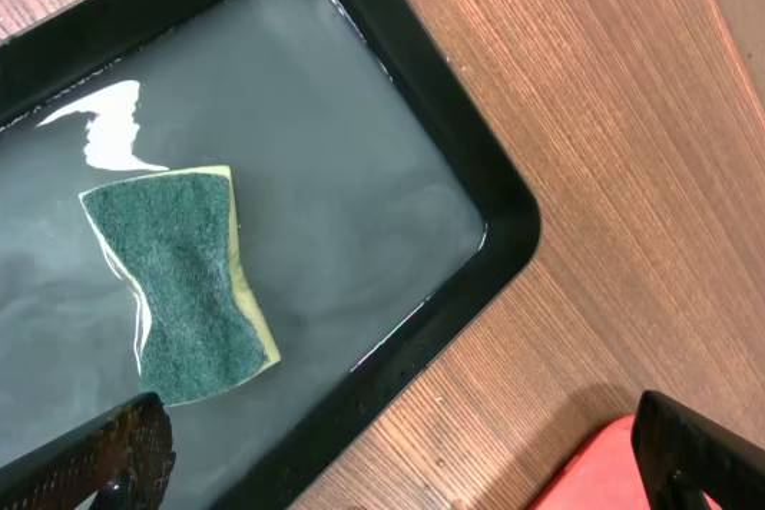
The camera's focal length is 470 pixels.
> how do i move the hand so it points straight at the black tray near (5,88), left/right and up/down
(A) 14 centimeters right / 5 centimeters up (B) 14 centimeters left / 5 centimeters up (C) 14 centimeters right / 5 centimeters down (D) 14 centimeters left / 5 centimeters down
(B)
> does the gripper's pointing line pass within 4.1 centimeters of the sponge near (161,215)
(A) Yes (B) No
(B)
> How far away along the pointing direction is the black tray near (5,88) from the gripper fingertips?
(A) 5 centimeters (B) 44 centimeters (C) 10 centimeters (D) 21 centimeters
(C)
> Still short of the sponge near (161,215) after the jaws advance 5 centimeters straight ahead?
(A) No (B) Yes
(B)
